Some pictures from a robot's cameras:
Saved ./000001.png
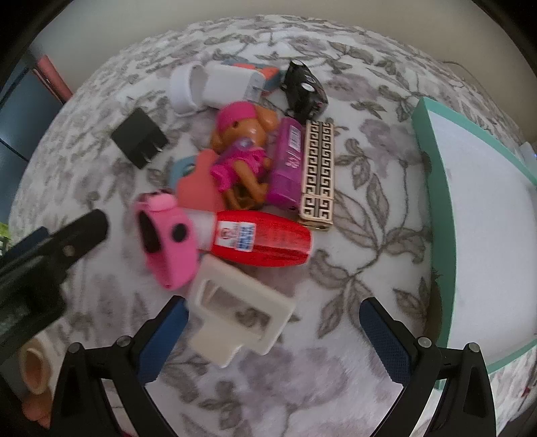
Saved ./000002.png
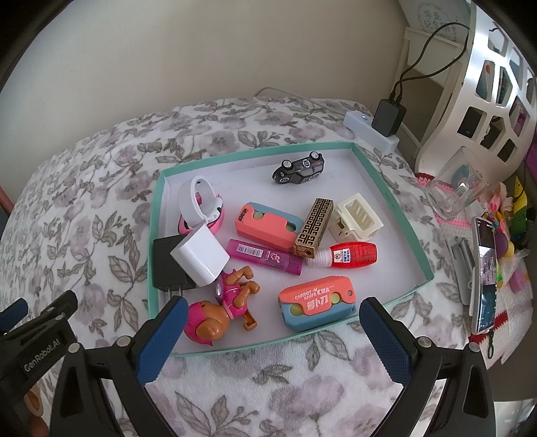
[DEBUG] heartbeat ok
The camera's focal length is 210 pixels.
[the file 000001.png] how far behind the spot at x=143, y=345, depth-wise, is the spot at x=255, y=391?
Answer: 4.5 centimetres
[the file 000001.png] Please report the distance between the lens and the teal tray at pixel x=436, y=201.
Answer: 11.2 centimetres
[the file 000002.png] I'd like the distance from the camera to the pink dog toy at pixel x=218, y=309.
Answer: 16.3 centimetres
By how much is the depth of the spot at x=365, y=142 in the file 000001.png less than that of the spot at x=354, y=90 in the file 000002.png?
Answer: 29.0 centimetres
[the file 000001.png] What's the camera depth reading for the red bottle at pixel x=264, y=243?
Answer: 10.1 centimetres
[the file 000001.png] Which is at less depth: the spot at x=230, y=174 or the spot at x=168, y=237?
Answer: the spot at x=168, y=237
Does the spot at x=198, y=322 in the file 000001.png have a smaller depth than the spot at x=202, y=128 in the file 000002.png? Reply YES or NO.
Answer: YES
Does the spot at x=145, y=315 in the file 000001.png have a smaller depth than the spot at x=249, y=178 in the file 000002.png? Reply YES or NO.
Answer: YES
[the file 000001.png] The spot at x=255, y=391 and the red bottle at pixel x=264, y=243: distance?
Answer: 9.5 centimetres
